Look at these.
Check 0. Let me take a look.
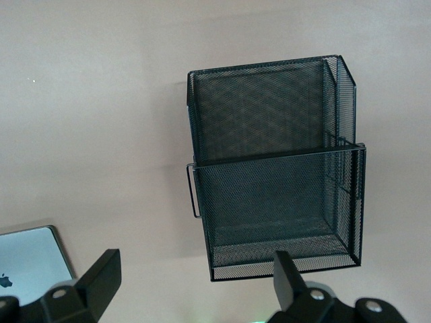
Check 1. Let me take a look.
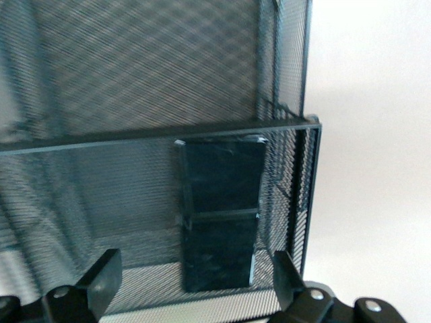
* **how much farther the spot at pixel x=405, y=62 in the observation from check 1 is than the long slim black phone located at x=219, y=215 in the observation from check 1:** 0.12 m
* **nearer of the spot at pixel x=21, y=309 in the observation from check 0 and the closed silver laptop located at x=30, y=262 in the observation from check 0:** The spot at pixel x=21, y=309 in the observation from check 0
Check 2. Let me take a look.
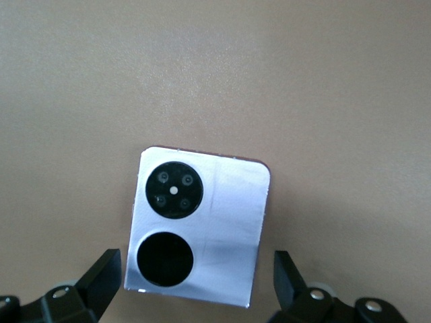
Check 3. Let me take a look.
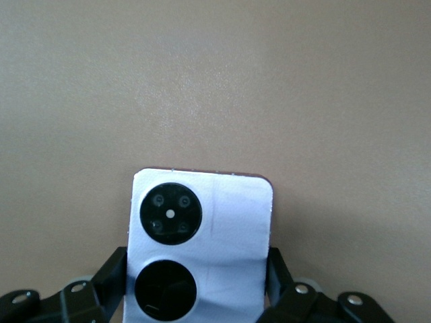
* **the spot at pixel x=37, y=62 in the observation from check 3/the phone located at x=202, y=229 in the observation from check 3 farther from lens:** The spot at pixel x=37, y=62 in the observation from check 3
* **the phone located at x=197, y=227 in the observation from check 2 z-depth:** 0.15 m
